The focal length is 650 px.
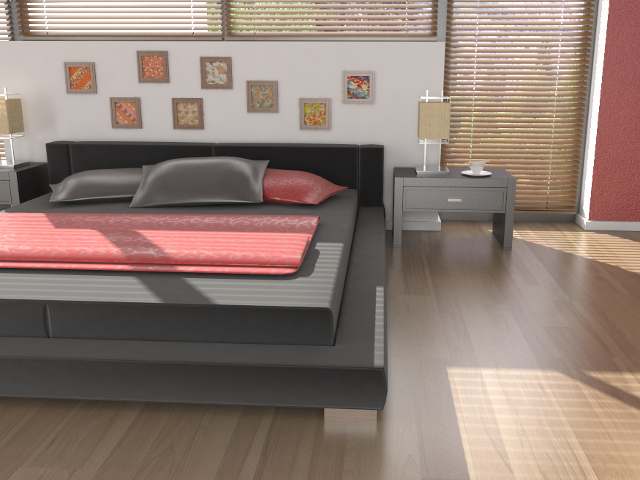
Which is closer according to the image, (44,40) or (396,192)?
(396,192)

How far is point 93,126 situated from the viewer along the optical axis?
4.31 metres

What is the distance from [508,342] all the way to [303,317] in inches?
37.0

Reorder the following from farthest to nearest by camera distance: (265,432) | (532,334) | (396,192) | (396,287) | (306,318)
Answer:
1. (396,192)
2. (396,287)
3. (532,334)
4. (306,318)
5. (265,432)

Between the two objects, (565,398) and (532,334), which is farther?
(532,334)

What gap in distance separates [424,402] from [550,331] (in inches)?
32.7

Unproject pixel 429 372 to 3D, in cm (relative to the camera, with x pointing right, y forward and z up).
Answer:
(39, 228, -46)

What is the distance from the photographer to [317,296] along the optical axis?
2133 millimetres

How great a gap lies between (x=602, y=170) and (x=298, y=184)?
2.06 meters

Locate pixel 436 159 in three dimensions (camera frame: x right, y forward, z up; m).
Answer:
(0.75, 4.15, 0.52)

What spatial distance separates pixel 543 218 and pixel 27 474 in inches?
145

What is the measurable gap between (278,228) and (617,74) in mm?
2529

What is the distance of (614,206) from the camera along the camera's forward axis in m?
4.21

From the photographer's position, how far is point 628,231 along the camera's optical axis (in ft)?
13.8

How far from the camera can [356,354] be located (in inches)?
78.2

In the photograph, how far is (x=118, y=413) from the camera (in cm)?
204

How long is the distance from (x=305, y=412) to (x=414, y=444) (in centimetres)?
36

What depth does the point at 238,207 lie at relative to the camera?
350 cm

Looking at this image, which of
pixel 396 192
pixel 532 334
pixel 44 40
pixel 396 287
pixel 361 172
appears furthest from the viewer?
pixel 44 40

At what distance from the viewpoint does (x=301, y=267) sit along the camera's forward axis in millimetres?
2444

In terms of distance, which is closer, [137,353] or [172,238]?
[137,353]

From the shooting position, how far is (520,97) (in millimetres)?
4281

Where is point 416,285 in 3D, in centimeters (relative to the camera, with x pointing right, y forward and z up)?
(48, 319, -22)
